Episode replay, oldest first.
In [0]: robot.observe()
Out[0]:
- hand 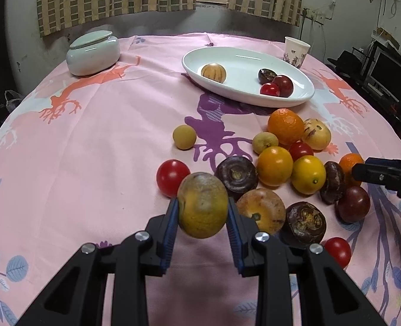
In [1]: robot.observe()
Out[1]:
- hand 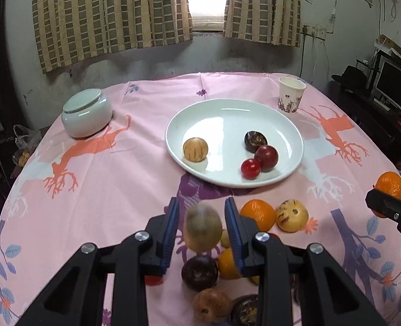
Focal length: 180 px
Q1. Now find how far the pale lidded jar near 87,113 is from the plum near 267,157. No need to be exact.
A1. 15 in.

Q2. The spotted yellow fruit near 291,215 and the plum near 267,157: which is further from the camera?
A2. The plum.

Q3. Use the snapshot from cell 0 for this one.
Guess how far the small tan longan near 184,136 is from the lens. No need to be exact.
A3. 7 in.

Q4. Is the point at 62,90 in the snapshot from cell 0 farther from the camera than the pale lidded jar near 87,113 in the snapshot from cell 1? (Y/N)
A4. N.

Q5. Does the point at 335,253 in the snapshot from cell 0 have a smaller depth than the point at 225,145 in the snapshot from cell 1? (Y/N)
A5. Y.

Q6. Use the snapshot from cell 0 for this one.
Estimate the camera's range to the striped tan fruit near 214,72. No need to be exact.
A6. 10 in.

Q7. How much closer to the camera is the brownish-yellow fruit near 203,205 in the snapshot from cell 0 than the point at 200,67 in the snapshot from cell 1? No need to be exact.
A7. 34 in.

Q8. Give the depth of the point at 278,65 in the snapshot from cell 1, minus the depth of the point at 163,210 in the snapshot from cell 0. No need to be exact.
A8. 33 in.

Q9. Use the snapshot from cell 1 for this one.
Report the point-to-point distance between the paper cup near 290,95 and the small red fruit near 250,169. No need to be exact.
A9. 10 in.

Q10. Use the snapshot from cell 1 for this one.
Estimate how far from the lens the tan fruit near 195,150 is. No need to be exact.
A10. 11 in.

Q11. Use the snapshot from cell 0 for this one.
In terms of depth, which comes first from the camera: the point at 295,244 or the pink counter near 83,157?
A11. The point at 295,244.

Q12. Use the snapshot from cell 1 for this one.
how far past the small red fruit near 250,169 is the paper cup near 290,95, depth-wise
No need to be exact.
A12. 4 in.

